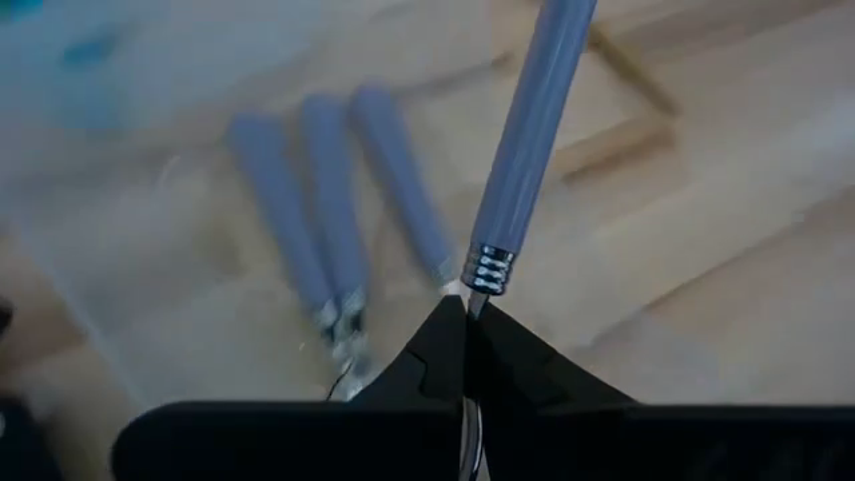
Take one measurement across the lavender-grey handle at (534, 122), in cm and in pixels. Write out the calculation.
True span ≈ 1.1 cm
Edge pixels: (508, 115), (556, 129)
Span in the image = √((556 − 508)² + (129 − 115)²) = 50 px
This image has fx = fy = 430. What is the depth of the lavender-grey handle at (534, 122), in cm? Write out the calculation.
Depth = focal length × true span ÷ span in the image = 430 × 1.1 ÷ 50 = 9.5 cm
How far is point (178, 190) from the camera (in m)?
0.177
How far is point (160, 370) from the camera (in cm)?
17.1
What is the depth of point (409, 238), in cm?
20.1
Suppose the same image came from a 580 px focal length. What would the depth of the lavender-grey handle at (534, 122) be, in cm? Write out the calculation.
Depth = focal length × true span ÷ span in the image = 580 × 1.1 ÷ 50 = 12.8 cm
